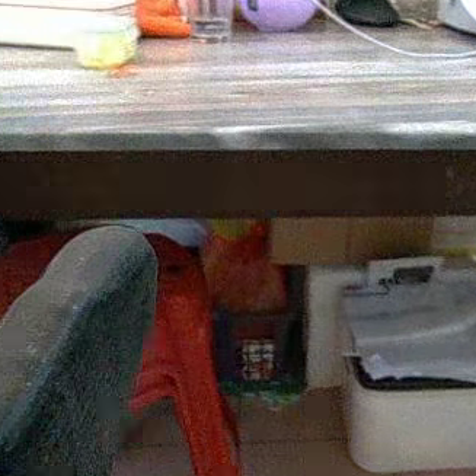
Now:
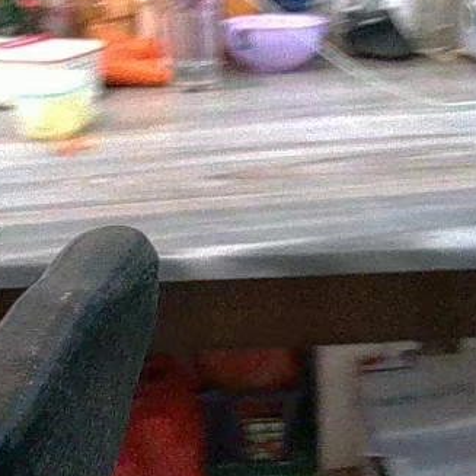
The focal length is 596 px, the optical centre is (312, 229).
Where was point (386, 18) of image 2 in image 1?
out of view
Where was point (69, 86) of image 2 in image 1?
[117, 27]
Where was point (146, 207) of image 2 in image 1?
[185, 107]
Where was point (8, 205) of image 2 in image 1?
[84, 104]
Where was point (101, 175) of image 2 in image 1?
[148, 90]
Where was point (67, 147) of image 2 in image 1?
[116, 73]
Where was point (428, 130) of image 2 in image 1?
[400, 70]
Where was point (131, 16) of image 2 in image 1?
out of view
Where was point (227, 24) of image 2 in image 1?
out of view
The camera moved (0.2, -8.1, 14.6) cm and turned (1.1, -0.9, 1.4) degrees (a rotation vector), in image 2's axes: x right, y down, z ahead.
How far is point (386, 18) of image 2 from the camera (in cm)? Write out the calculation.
Match in image 1: out of view, so can't triangulate
Depth ~ 85.3 cm
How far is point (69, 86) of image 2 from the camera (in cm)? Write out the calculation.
Match in image 1: (117, 27)
Lens distortion: small
With the camera's turn undone = (117, 27) rotated by (-1.1, 0.9, -1.4) degrees = (124, 45)
Shift in x = 124 - 69 = 55 px
Pixels from centre = 124 - 312 = -188 px
Depth = (focal length * move right - pixels from centre * move ahead) / shift = (596 * 0.2 - (-188) * 14.6) / 55 = (119.2 - (-2744.8)) / 55 = 2864 / 55 = 52.1 cm
